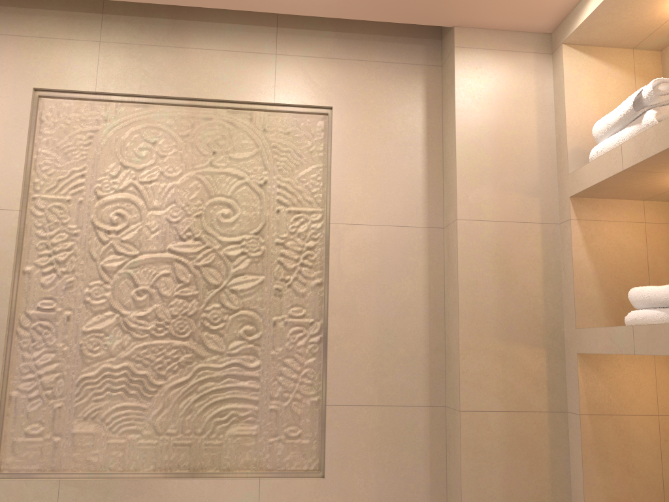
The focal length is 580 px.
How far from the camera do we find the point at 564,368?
1.95 metres

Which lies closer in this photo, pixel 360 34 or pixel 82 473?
pixel 82 473

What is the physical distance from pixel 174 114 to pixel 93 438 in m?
1.16

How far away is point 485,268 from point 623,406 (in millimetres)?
618

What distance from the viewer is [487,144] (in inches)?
80.8

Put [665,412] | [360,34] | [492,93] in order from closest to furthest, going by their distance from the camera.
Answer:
[665,412]
[492,93]
[360,34]

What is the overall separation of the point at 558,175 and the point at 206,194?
1.26 meters

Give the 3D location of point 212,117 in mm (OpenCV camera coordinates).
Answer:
(-450, -491, 2139)

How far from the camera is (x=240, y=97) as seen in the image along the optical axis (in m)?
2.14

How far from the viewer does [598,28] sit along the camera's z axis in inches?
77.3

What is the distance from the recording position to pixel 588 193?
192 centimetres

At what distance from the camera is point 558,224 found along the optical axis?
2.03 meters

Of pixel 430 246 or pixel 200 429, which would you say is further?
pixel 430 246

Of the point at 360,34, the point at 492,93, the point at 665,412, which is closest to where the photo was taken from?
the point at 665,412

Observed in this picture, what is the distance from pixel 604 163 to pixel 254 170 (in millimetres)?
1175

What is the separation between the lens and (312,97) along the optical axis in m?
2.17

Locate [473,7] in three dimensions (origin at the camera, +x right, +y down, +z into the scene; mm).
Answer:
(478, -838, 1994)

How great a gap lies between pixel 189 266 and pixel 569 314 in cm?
131

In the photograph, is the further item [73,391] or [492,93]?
[492,93]

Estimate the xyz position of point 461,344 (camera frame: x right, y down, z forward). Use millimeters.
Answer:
(423, 310, 1927)

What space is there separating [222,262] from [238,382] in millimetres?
424

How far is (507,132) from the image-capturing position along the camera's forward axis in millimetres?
2067

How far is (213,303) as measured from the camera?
204 centimetres
